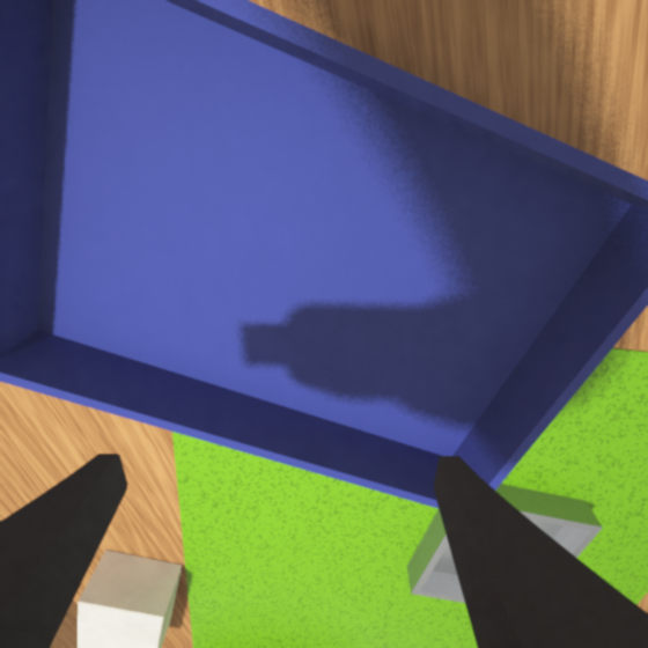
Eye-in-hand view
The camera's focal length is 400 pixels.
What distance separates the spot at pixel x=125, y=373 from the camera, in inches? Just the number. 7.5
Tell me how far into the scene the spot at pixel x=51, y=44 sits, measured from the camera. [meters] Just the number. 0.142
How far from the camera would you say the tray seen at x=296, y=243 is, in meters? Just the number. 0.172
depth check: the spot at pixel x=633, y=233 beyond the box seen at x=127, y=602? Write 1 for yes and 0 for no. 0
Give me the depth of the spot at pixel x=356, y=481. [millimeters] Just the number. 189
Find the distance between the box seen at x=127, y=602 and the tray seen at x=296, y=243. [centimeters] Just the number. 25.8
